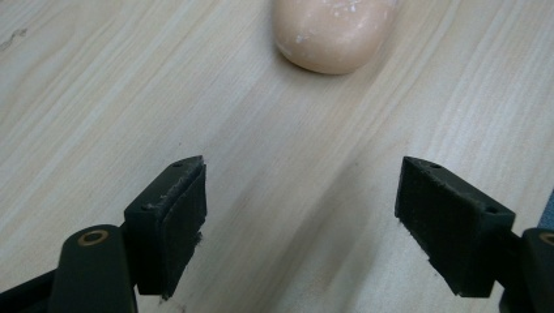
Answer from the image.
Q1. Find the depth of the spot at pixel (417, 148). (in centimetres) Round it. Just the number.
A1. 13

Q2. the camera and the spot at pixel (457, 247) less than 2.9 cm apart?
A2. No

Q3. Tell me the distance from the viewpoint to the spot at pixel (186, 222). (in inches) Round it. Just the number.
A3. 3

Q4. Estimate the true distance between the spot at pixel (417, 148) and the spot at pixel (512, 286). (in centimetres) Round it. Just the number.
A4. 8

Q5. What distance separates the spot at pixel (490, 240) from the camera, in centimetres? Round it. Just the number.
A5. 6

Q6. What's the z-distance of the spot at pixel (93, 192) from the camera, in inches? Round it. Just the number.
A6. 5

